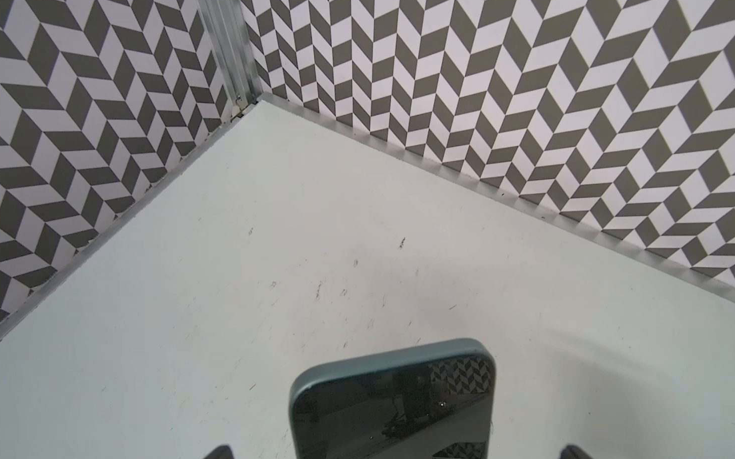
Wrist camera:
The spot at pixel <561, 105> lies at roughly 31.9 cm from the camera.
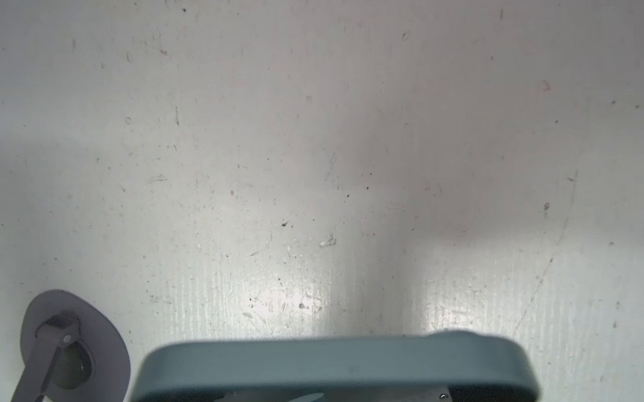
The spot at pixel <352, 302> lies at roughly 16.7 cm from the camera.
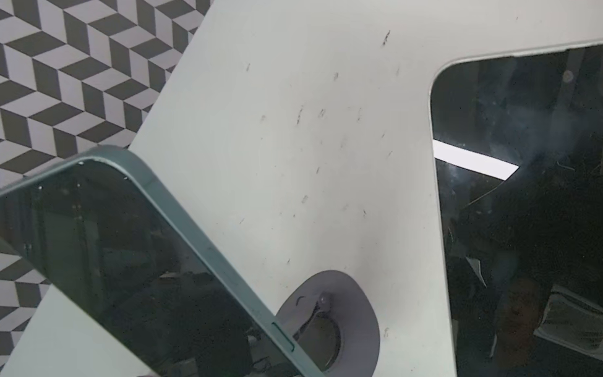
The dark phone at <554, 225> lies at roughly 10.0 cm from the camera.
